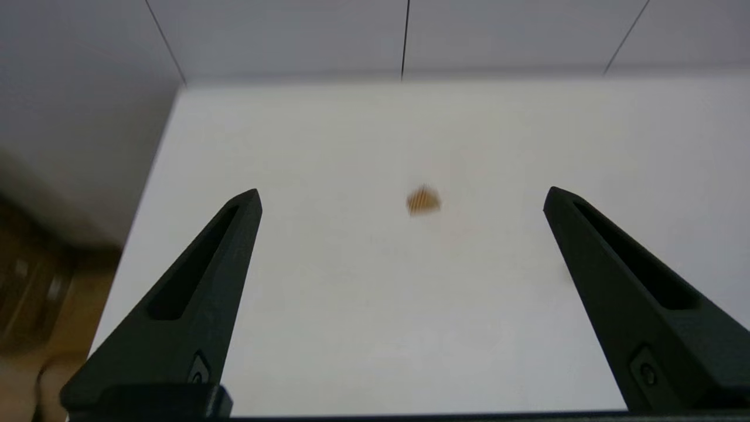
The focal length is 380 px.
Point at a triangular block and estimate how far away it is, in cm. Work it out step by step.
Pixel: (423, 200)
Edge pixels: (406, 205), (438, 194)
Apparent span = sqrt((438 - 406)^2 + (205 - 194)^2) = 34 px
True span ≈ 5.1 cm
Depth = focal length * true span / apparent span = 380 * 5.1 / 34 = 57.0 cm
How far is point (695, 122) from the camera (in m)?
0.659
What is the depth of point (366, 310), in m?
0.462
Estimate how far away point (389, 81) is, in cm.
69.0
